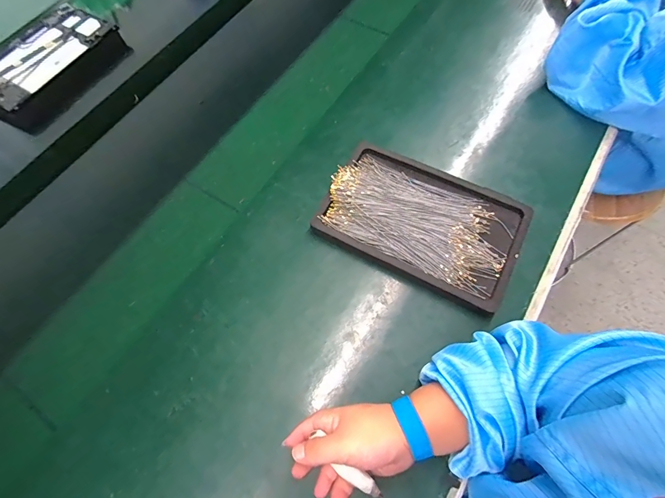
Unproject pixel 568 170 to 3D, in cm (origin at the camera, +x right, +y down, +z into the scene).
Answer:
(33.1, -11.0, 48.5)

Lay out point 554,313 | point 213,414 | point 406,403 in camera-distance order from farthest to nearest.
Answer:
point 554,313, point 213,414, point 406,403

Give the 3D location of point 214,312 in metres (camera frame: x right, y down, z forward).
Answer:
(-0.146, 0.078, 0.428)

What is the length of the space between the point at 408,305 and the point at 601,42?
0.473 meters

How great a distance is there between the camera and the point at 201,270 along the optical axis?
17.78 inches

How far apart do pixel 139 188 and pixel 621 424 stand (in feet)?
2.036

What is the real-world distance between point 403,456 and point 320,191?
1.084 ft

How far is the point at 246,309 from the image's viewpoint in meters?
0.428

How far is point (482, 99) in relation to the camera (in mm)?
549

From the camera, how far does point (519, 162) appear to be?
49.4cm

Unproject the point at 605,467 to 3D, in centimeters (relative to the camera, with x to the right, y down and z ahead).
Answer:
(16.1, 12.9, 20.4)

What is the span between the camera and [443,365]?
0.331 meters

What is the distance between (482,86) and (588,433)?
0.523m

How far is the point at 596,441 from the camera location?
213 millimetres

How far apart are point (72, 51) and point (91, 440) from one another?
64.2 centimetres

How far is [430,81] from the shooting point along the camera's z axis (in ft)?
1.895

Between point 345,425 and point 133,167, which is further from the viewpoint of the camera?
point 133,167

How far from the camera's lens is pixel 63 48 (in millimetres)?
615

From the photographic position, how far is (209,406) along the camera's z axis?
39.0cm

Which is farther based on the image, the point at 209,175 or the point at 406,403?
the point at 209,175

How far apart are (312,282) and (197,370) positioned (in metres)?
0.170

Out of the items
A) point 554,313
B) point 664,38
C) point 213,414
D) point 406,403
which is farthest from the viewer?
point 554,313

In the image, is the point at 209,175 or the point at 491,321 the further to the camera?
the point at 209,175
